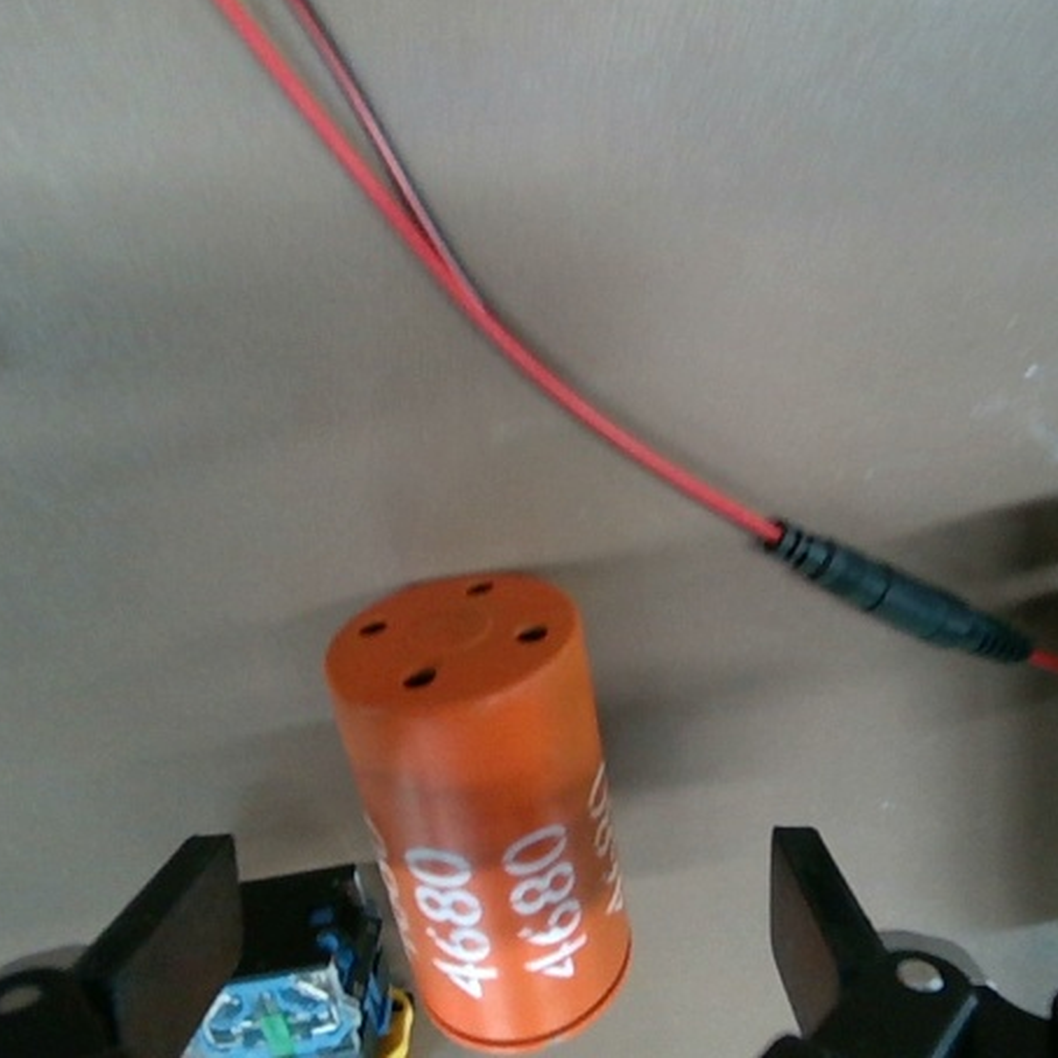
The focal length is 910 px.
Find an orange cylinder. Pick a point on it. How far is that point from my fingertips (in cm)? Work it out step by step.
Where the fingertips would meet: at (509, 850), depth ≈ 16.4 cm
Orange cylinder: at (490, 816), depth ≈ 14.8 cm
Ahead = object depth - fingertip depth = 14.8 - 16.4 = -1.6 cm
Right of the fingertips ≈ -0.2 cm
Down from the fingertips ≈ -1.2 cm
Total distance = √(ahead² + right² + down²) = √((-1.6)² + (-0.2)² + (-1.2)²) = 2.0 cm
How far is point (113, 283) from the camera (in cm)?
15.2
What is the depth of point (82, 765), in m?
0.191
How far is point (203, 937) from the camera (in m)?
0.138
